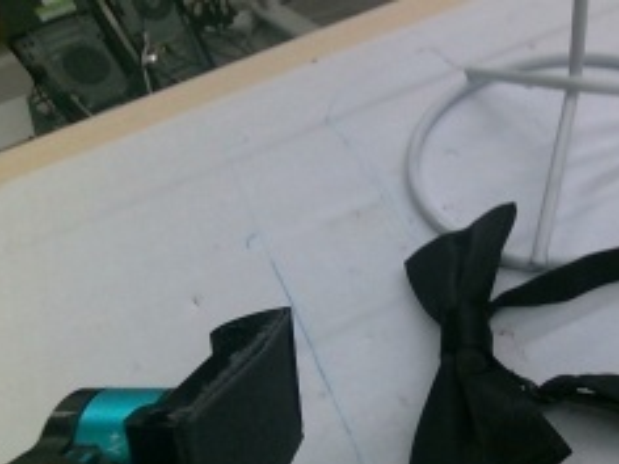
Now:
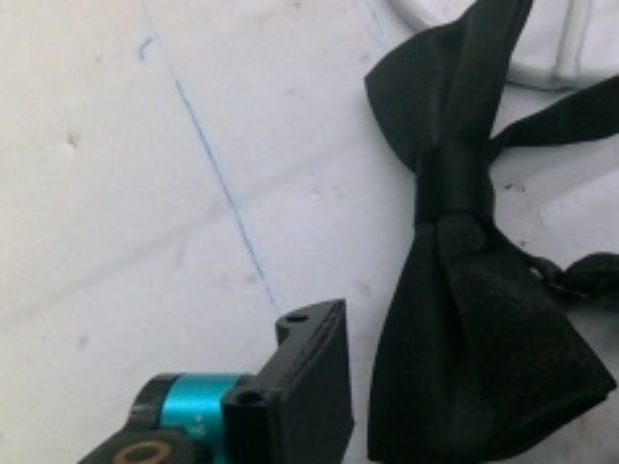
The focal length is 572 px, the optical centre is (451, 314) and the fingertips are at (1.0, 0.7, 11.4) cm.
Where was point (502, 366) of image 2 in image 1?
[498, 443]
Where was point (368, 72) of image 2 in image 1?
[407, 258]
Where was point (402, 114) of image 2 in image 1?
[431, 285]
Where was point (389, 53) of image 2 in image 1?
[422, 247]
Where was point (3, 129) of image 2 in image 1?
[147, 293]
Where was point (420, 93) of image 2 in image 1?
[443, 272]
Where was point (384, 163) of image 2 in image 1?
[417, 317]
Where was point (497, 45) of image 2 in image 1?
[493, 243]
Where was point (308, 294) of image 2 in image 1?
[363, 403]
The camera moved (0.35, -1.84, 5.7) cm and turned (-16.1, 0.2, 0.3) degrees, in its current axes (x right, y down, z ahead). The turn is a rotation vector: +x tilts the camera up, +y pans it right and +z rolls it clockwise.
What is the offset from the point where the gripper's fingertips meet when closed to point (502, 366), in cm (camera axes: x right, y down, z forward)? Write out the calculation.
Same point in image 1: (498, 443)
Lens distortion: small
With the camera's turn undone = (498, 443) rotated by (16.1, -0.2, -0.3) degrees = (495, 280)
Parallax in y = 280 - 366 = -86 px
Pixels from centre = 280 - 314 = -34 px
Depth = (focal length · move down - pixels from centre · move ahead) / parallax = (572 · (-1.84) - (-34) · 5.7) / (-86) = (-1052.48 - (-193.8)) / (-86) = -858.68 / (-86) = 10.0 cm
Right of the camera = (x - centre x) · depth / focal length = (502 - 451) · 10.0 / 572 = 0.9 cm
Down from the camera = (y - centre y) · depth / focal length = (366 - 314) · 10.0 / 572 = 0.9 cm
Offset = (right, down, depth) - fingertips = (0.9, 0.9, 10.0) - (1.0, 0.7, 11.4) = (-0.1, 0.2, -1.4) cm
Between the fingers? yes
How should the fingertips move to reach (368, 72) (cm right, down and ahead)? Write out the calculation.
Same point in image 1: (407, 258)
Lens distortion: small
With the camera's turn undone = (407, 258) rotated by (16.1, -0.2, -0.3) degrees = (401, 87)
Parallax in x = 401 - 368 = 33 px
Pixels from centre = 401 - 451 = -50 px
Depth = (focal length · move right - pixels from centre · move ahead) / parallax = (572 · 0.35 - (-50) · 5.7) / 33 = (200.2 - (-285)) / 33 = 485.2 / 33 = 14.7 cm
Right of the camera = (x - centre x) · depth / focal length = (368 - 451) · 14.7 / 572 = -2.1 cm
Down from the camera = (y - centre y) · depth / focal length = (72 - 314) · 14.7 / 572 = -6.2 cm
Offset = (right, down, depth) - fingertips = (-2.1, -6.2, 14.7) - (1.0, 0.7, 11.4) = (-3.1, -6.9, 3.3) cm
Between the fingers? no
